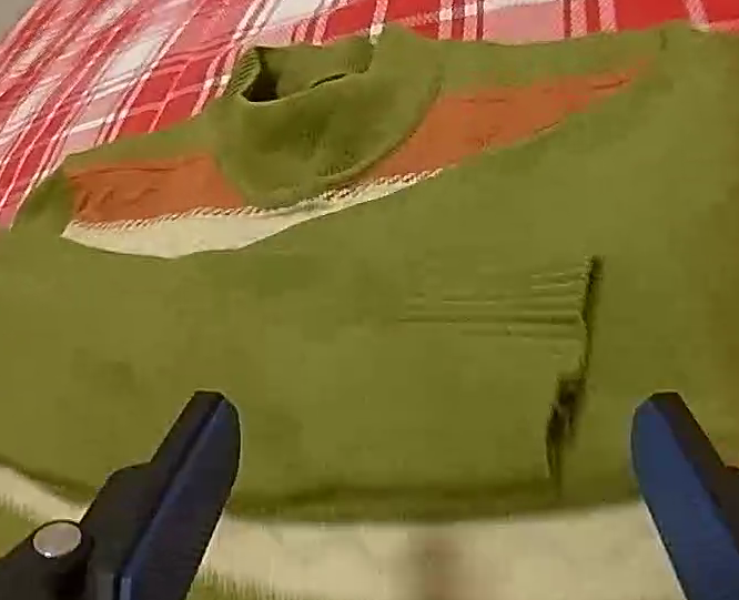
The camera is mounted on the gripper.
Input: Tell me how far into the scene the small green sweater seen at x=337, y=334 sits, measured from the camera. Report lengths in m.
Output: 0.230 m
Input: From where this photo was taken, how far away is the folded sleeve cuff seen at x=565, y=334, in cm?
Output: 18.6 cm
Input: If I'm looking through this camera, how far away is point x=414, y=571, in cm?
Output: 17.7 cm
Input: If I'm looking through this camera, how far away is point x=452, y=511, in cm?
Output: 18.1 cm
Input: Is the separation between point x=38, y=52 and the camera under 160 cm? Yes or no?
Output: yes
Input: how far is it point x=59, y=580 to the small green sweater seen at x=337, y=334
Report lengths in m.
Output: 0.158 m
